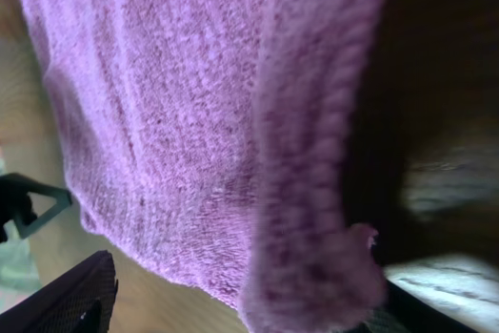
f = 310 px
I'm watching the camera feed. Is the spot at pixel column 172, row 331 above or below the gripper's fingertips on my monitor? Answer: below
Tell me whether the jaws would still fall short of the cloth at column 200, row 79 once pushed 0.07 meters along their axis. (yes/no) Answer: no
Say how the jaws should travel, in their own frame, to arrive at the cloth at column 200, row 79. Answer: left by 0.007 meters, then up by 0.050 meters, then forward by 0.048 meters
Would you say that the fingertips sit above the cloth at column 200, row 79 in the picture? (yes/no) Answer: no
